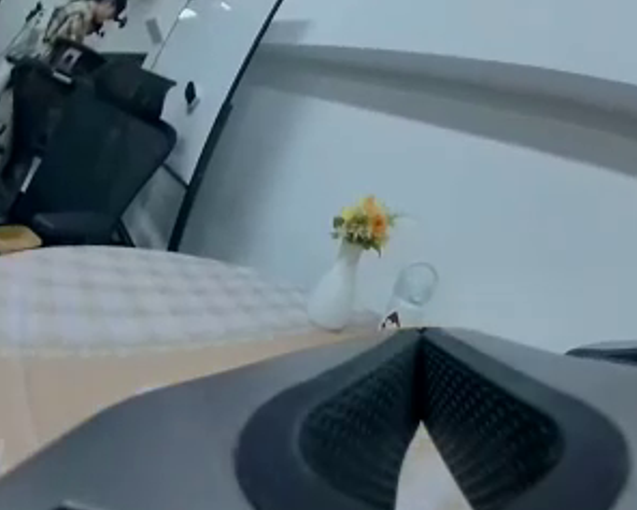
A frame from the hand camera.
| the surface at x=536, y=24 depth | 51.5 cm |
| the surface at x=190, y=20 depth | 152.7 cm |
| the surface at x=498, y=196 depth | 72.5 cm |
